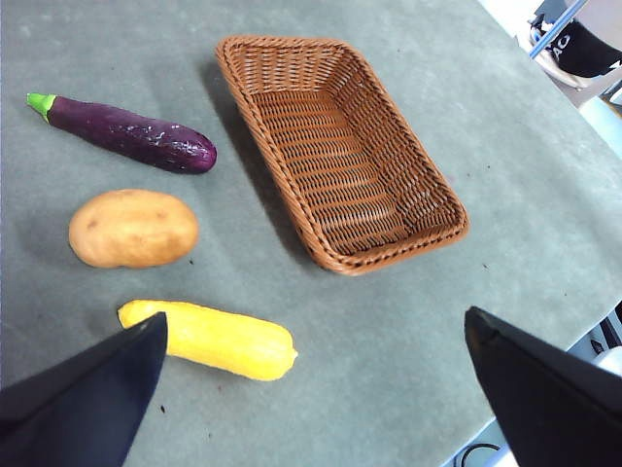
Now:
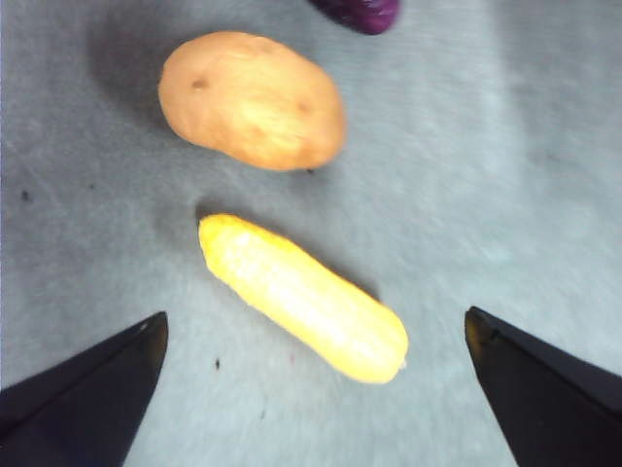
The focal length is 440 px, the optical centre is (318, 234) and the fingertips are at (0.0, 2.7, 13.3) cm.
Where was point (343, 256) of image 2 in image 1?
[235, 307]
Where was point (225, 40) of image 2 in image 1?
[101, 197]
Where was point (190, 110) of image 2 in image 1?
[90, 241]
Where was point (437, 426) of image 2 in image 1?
[354, 403]
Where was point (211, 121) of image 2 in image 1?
[105, 242]
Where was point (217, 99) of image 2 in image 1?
[104, 228]
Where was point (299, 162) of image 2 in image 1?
[173, 250]
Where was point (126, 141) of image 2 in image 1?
[56, 282]
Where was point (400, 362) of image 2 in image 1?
[292, 352]
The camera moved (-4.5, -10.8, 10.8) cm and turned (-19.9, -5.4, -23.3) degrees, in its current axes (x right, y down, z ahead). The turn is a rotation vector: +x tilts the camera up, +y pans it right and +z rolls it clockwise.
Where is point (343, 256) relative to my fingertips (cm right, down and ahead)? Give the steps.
Match in image 1: (235, 307)
Lens distortion: small
With the camera's turn undone = (235, 307) rotated by (19.9, 5.4, 23.3) degrees = (285, 126)
Shift in y = 126 - 256 = -130 px
Pixels from centre = 126 - 234 = -108 px
Depth = (focal length · move down - pixels from centre · move ahead) / shift = (440 · (-10.8) - (-108) · 10.8) / (-130) = (-4752 - (-1166.4)) / (-130) = -3585.6 / (-130) = 27.6 cm
Right of the camera = (x - centre x) · depth / focal length = (343 - 318) · 27.6 / 440 = 1.6 cm
Down from the camera = (y - centre y) · depth / focal length = (256 - 234) · 27.6 / 440 = 1.4 cm
From the fingertips = (right, down, depth) - fingertips = (1.6, 1.4, 27.6) - (0.0, 2.7, 13.3) = (1.6, -1.3, 14.3) cm
Would the fingertips close on that exact spot? no
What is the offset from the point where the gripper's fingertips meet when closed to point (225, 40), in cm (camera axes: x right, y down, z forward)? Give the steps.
Match in image 1: (101, 197)
Lens distortion: small
With the camera's turn undone = (101, 197) rotated by (19.9, 5.4, 23.3) degrees = (193, -45)
Shift in y = -45 - 40 = -85 px
Pixels from centre = -45 - 234 = -279 px
Depth = (focal length · move down - pixels from centre · move ahead) / shift = (440 · (-10.8) - (-279) · 10.8) / (-85) = (-4752 - (-3013.2)) / (-85) = -1738.8 / (-85) = 20.5 cm
Right of the camera = (x - centre x) · depth / focal length = (225 - 318) · 20.5 / 440 = -4.3 cm
Down from the camera = (y - centre y) · depth / focal length = (40 - 234) · 20.5 / 440 = -9.0 cm
From the fingertips = (right, down, depth) - fingertips = (-4.3, -9.0, 20.5) - (0.0, 2.7, 13.3) = (-4.3, -11.7, 7.2) cm
Would the fingertips close on that exact spot? no
